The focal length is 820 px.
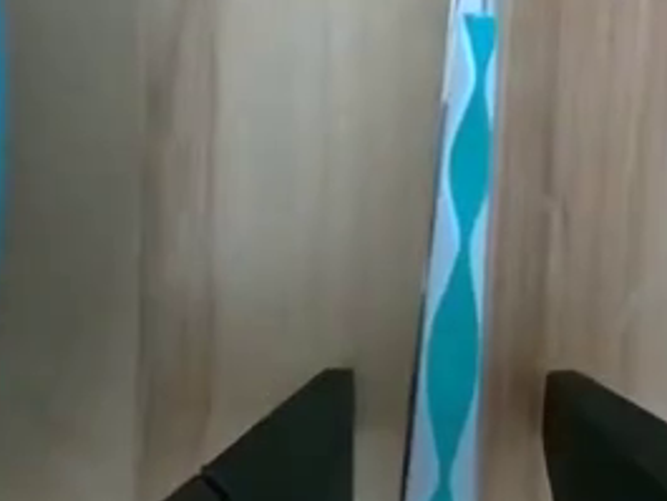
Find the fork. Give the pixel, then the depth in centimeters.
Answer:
(454,315), 10.3 centimeters

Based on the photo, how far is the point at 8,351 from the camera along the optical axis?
10.6cm

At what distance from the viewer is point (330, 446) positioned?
3.31 inches

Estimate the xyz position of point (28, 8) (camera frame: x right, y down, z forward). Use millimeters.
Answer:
(-37, -30, 102)

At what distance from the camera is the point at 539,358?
0.103 m

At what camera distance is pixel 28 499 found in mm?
107

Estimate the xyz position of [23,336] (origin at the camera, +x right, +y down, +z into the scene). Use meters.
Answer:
(-0.039, 0.011, 0.105)

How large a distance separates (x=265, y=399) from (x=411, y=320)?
2.1 centimetres

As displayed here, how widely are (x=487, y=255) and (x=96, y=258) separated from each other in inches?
1.93

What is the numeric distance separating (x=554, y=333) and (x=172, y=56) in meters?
0.059

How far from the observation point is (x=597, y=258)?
102 mm

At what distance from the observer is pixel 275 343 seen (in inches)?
4.10

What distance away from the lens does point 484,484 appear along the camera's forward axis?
0.104 meters

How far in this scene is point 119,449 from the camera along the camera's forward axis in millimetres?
106
